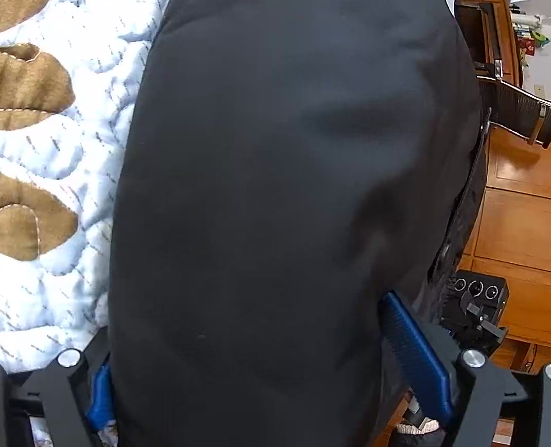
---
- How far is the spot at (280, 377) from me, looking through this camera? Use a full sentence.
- The spot at (280, 377) is at a depth of 8.9 centimeters.
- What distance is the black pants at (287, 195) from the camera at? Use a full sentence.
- The distance between the camera and the black pants at (287, 195) comes out to 8.1 centimeters.
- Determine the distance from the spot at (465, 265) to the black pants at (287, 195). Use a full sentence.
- The distance of the spot at (465, 265) from the black pants at (287, 195) is about 172.1 centimeters.
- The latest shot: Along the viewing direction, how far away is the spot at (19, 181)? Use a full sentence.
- Relative to the camera, the spot at (19, 181) sits at a depth of 6.7 centimeters.
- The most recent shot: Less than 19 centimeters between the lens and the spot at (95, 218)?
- Yes.
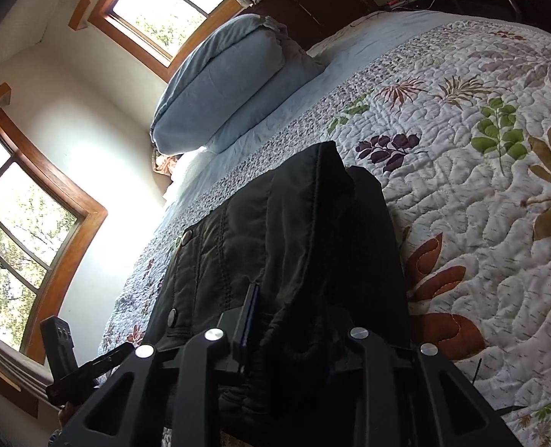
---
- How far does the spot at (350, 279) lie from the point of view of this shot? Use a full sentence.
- In this image, the depth of the spot at (350, 279) is roughly 12.3 centimeters.
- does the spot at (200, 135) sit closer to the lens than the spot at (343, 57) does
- No.
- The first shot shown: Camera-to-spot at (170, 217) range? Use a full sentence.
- The depth of the spot at (170, 217) is 7.9 centimeters.
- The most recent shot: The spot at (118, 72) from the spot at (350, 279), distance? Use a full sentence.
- The direct distance between the spot at (118, 72) and the spot at (350, 279) works out to 253.4 centimeters.
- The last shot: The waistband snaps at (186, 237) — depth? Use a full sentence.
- The distance between the camera and the waistband snaps at (186, 237) comes out to 26.0 centimeters.
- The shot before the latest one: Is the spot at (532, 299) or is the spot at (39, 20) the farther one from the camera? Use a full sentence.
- Of the pair the spot at (532, 299) and the spot at (39, 20), the one farther out is the spot at (532, 299).
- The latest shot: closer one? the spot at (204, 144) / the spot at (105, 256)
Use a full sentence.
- The spot at (204, 144) and the spot at (105, 256) differ in depth, and the closer of them is the spot at (204, 144).
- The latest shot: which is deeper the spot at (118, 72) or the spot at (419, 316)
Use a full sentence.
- From the camera's viewpoint, the farther of the spot at (118, 72) and the spot at (419, 316) is the spot at (118, 72).
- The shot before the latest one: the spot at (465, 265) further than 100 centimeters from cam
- Yes.
